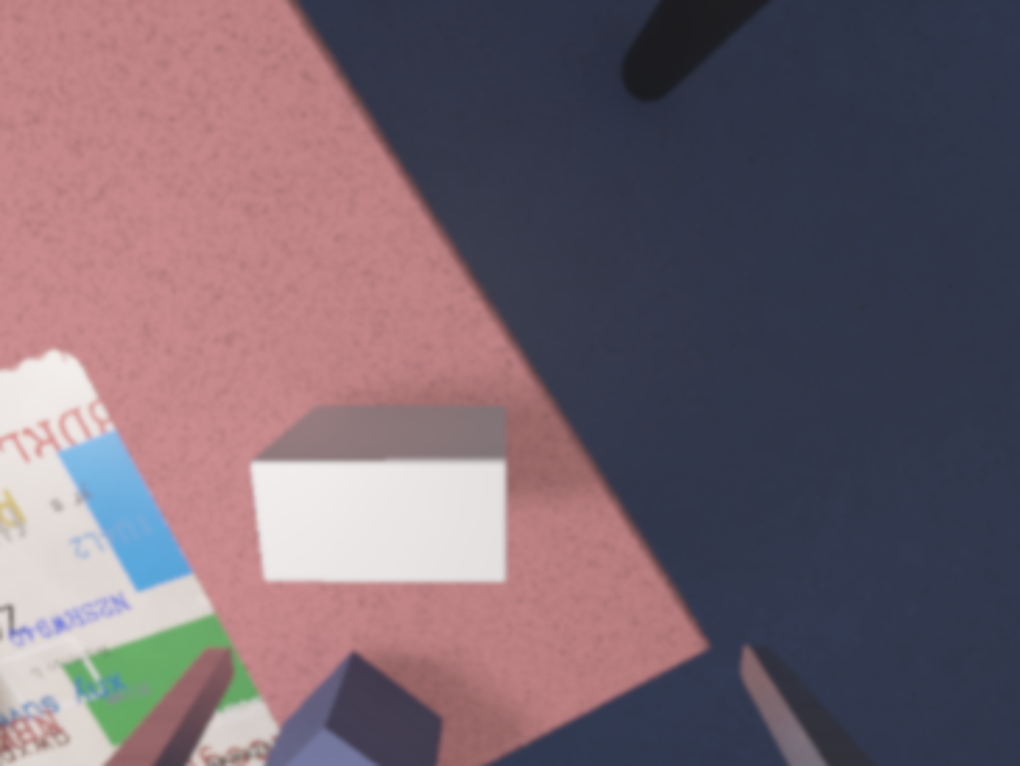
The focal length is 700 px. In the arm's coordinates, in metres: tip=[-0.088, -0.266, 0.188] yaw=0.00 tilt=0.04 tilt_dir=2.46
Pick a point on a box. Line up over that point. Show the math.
Box: pixel (384, 496)
Going straight down, the gripper lands at: (498, 404)
Gap right in the image: about -0.037 m
Gap up in the image: about -0.012 m
Image right, in the arm's axes = (cos(yaw), sin(yaw)) = (cos(0.00), sin(0.00)) = (1.000, 0.000)
Image up, in the arm's axes = (-sin(yaw), cos(yaw)) = (0.000, 1.000)
Move = gap right * image right + gap up * image up = -0.037 * (1.000, 0.000) + (-0.012) * (0.000, 1.000) = (-0.037, -0.012) m
New position = tip + move = (-0.088, -0.266) + (-0.037, -0.012) = (-0.125, -0.278) m
Length of the move = sqrt((-0.037)^2 + (-0.012)^2) = 0.039 m
Lined up before moving (within 0.02 m)? 0.039 >= 0.02, so no
